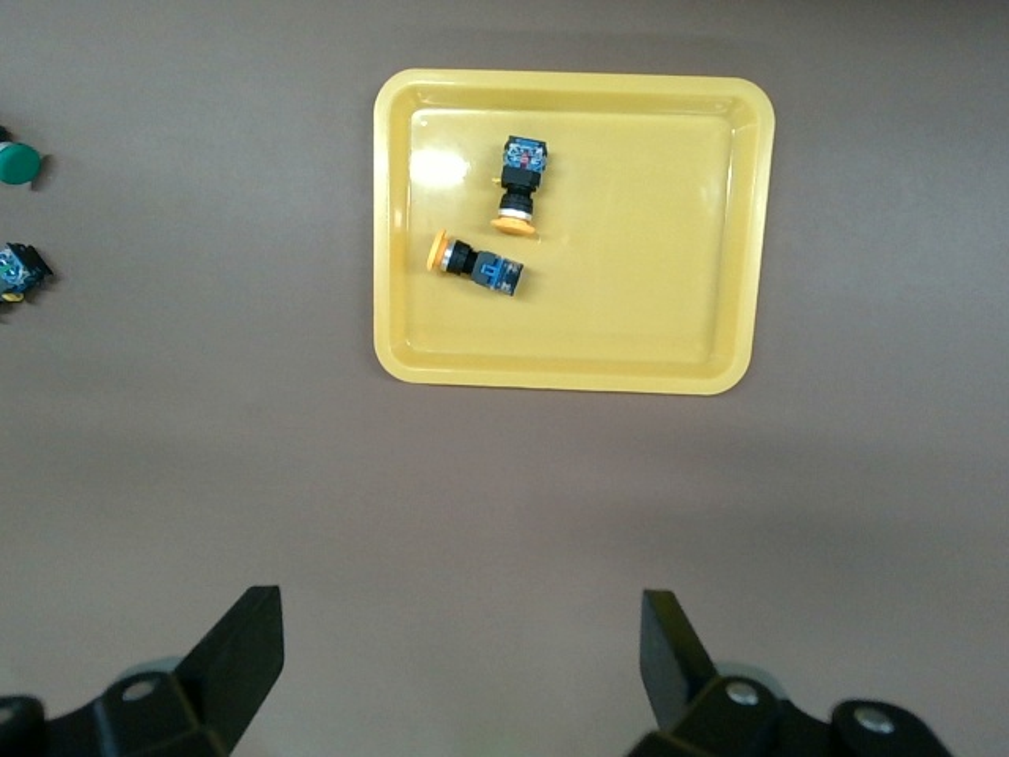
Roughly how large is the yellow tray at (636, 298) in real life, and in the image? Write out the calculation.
Physical span ≈ 33.5 cm
Edges: (374, 225), (761, 237)
Span in the image = sqrt((761 - 374)^2 + (237 - 225)^2) = 387 px
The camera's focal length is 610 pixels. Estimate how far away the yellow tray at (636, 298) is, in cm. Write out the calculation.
Distance from the camera = focal length * physical span / span in the image = 610 * 33.5 / 387 = 52.8 cm
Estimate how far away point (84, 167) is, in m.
0.552
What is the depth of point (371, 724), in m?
0.637
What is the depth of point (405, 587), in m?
0.609
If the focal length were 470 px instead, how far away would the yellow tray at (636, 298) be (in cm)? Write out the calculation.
Distance from the camera = focal length * physical span / span in the image = 470 * 33.5 / 387 = 40.7 cm
